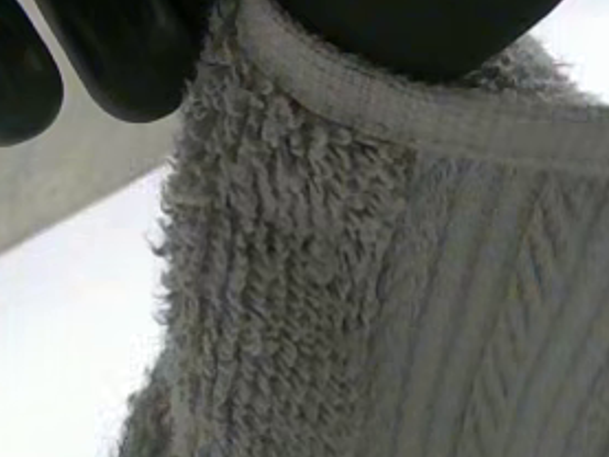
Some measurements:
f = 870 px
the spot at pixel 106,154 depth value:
26 inches
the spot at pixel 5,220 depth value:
25 inches
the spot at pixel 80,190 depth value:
26 inches
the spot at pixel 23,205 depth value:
26 inches
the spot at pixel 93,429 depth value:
16 inches
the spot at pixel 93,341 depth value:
19 inches
